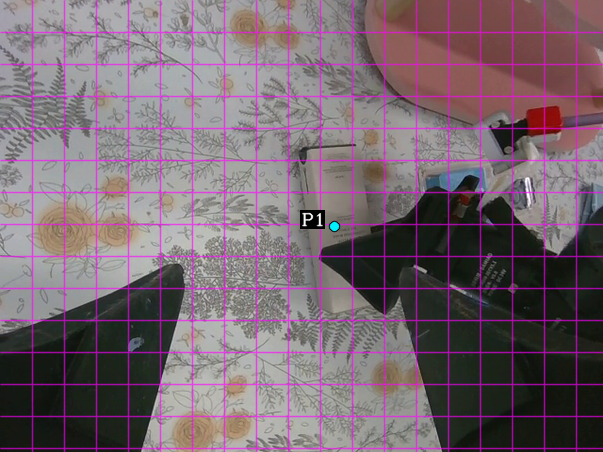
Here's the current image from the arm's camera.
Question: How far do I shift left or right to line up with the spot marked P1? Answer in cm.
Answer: 4.1 cm right.

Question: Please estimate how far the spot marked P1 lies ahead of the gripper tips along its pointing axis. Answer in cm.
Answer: 15.6 cm.

